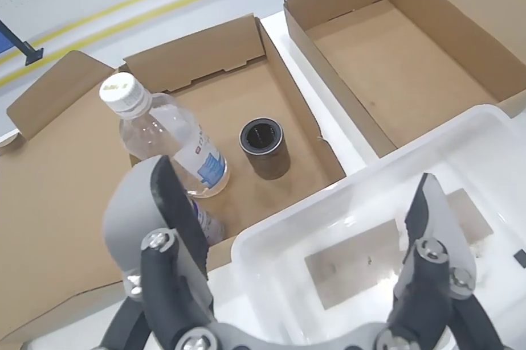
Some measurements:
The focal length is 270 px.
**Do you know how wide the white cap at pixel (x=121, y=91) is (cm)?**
3.6 centimeters

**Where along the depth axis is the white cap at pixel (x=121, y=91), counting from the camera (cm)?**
20.5 centimeters

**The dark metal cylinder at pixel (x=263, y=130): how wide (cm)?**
4.5 centimeters

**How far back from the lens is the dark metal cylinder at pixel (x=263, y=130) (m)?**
0.327 meters

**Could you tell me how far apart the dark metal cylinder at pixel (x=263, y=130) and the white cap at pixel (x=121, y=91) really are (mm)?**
156 millimeters

